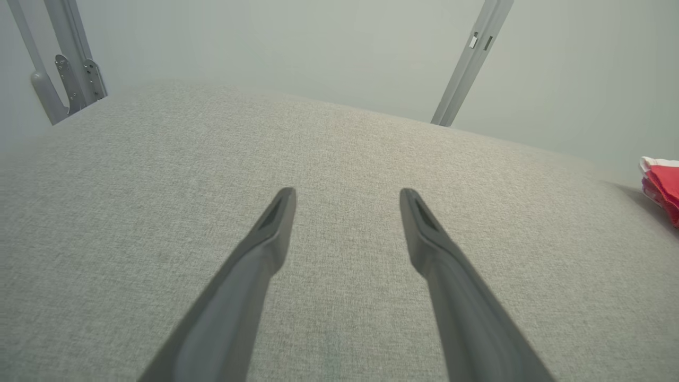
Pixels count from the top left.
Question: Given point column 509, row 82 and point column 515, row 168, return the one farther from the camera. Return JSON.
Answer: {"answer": "point column 509, row 82"}

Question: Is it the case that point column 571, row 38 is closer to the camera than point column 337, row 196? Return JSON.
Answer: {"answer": false}

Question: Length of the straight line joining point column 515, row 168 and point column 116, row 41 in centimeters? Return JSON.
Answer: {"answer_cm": 95.7}

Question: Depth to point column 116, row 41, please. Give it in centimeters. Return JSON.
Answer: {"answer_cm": 64.7}

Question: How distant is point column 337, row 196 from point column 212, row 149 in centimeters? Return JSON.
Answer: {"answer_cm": 13.9}

